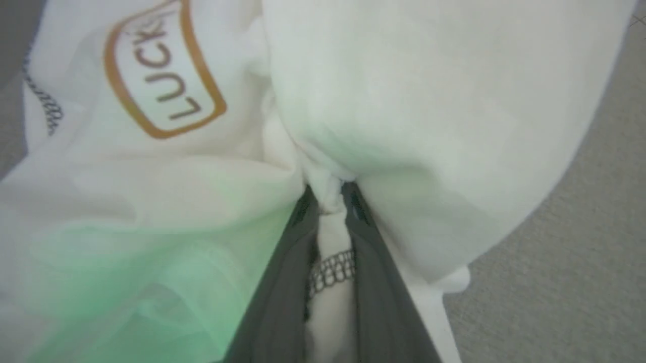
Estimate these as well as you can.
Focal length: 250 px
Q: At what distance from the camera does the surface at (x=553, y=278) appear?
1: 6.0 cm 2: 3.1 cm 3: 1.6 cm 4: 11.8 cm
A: 4
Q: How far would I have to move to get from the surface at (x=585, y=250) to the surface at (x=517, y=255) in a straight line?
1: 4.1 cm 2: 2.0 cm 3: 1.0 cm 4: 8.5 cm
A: 1
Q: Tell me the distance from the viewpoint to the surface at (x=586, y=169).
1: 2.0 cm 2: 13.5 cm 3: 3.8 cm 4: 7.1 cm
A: 2
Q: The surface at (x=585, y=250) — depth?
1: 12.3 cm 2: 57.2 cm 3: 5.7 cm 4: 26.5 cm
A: 1
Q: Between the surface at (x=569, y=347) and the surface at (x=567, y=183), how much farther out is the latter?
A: 2.1 cm.
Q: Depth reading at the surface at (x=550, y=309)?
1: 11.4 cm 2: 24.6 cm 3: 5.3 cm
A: 1
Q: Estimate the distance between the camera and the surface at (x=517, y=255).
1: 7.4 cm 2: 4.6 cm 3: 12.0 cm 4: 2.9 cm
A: 3
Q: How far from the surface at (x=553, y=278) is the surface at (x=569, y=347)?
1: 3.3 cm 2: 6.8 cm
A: 1
